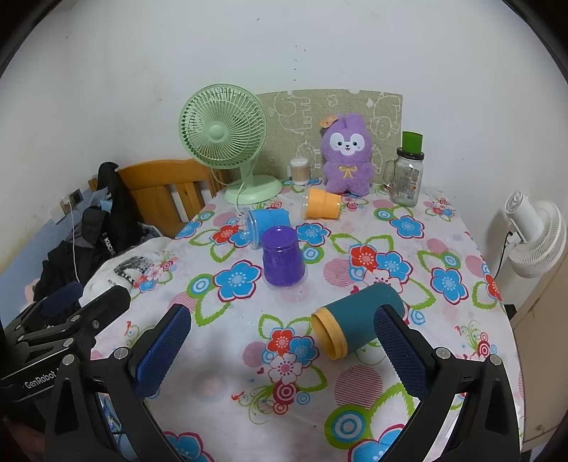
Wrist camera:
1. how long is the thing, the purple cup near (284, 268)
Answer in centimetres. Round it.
Taking its longest dimension, the purple cup near (284, 268) measures about 10cm.
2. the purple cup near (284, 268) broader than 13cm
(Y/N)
N
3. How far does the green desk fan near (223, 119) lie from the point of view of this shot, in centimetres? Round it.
Measured from the camera, the green desk fan near (223, 119) is 41cm away.
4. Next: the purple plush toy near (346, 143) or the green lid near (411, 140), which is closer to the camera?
Looking at the purple plush toy near (346, 143) and the green lid near (411, 140), what sits nearer the lens is the green lid.
